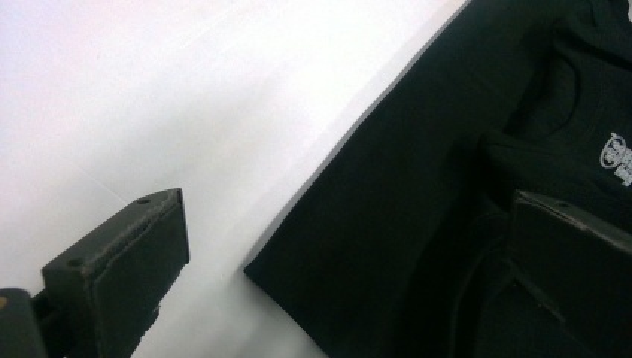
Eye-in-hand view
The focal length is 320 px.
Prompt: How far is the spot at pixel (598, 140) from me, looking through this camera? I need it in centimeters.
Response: Close to 18.5 cm.

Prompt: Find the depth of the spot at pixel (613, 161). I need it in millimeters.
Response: Approximately 183 mm.

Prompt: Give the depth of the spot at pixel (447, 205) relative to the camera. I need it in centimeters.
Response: Approximately 16.2 cm.

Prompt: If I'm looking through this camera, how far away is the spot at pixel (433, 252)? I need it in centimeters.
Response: I'd estimate 15.0 cm.

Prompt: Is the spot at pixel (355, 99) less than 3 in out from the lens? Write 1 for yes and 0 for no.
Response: 0

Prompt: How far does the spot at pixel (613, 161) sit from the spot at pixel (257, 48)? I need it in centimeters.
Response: About 21.2 cm apart.

